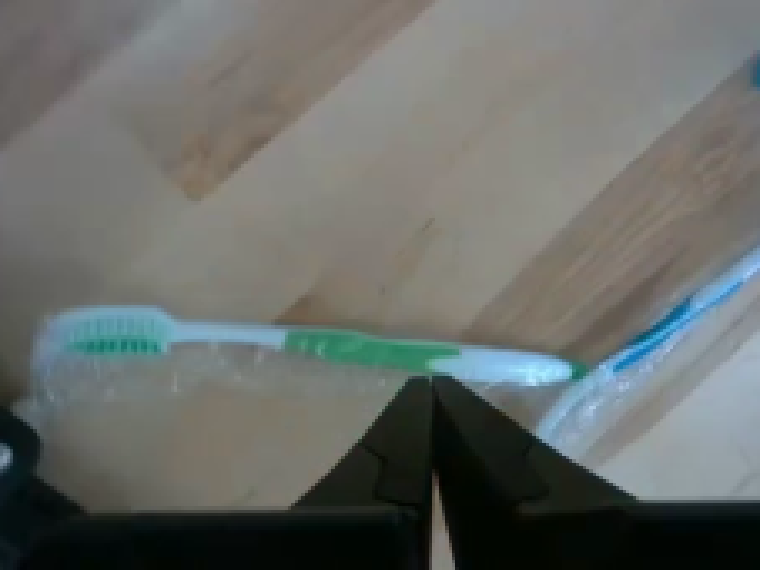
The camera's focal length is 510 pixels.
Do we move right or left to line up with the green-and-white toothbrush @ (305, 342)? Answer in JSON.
{"result": "left"}

